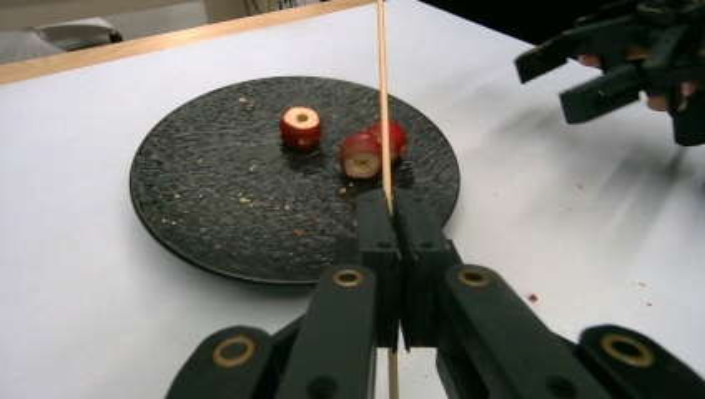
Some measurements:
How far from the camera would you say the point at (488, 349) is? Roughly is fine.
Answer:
5 cm
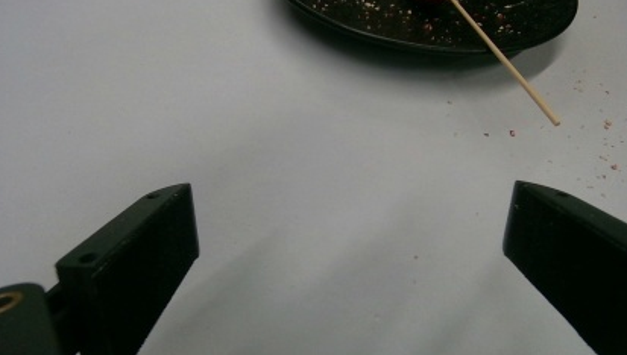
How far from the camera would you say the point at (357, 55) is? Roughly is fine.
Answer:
20 cm
